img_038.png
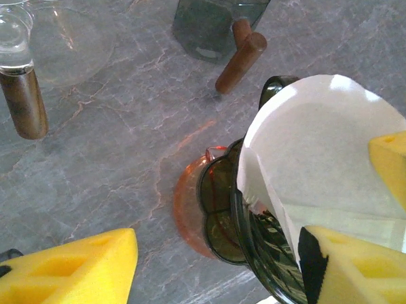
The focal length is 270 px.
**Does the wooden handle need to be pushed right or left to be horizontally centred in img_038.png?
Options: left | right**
right

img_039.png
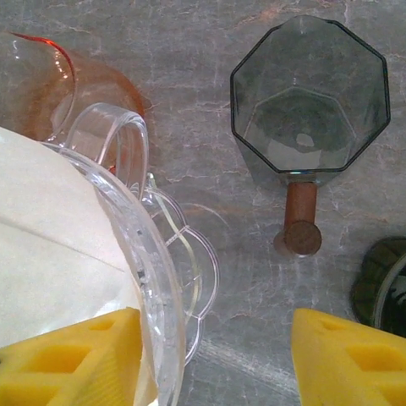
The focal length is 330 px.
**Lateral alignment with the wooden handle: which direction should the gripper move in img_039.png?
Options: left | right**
right

